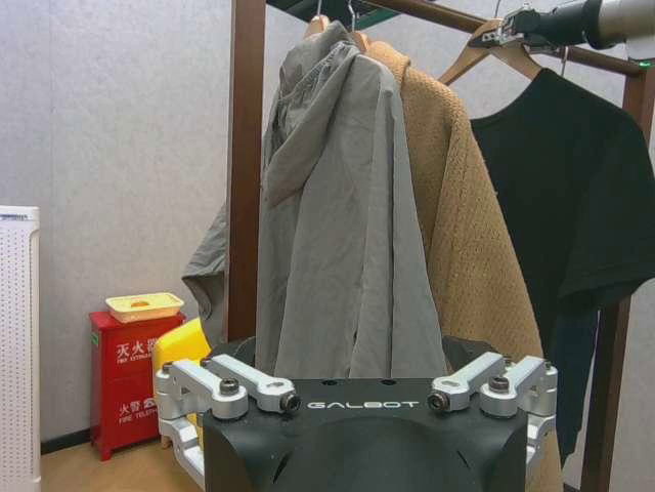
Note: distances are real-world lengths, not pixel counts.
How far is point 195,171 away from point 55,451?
1.281 metres

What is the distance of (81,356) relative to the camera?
1.425m

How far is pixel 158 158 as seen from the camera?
159.1cm

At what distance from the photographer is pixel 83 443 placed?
1.438m

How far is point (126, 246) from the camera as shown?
60.01 inches

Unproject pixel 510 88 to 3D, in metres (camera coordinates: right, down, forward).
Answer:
(0.793, -0.650, 1.455)

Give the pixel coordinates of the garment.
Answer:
(573,183)

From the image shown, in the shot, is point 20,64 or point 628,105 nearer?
point 628,105

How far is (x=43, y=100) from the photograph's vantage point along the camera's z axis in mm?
1310

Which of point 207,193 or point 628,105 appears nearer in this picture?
point 628,105

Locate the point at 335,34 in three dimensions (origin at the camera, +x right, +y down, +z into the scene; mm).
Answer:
(22, -256, 428)

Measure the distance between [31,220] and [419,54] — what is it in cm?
165.0

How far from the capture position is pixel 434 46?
158.0cm

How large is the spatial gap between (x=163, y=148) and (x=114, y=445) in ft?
4.051

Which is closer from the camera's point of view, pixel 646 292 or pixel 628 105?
pixel 628 105

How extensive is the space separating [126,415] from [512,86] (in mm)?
2030

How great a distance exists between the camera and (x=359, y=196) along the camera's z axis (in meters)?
0.393

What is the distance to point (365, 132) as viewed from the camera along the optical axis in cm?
39.0
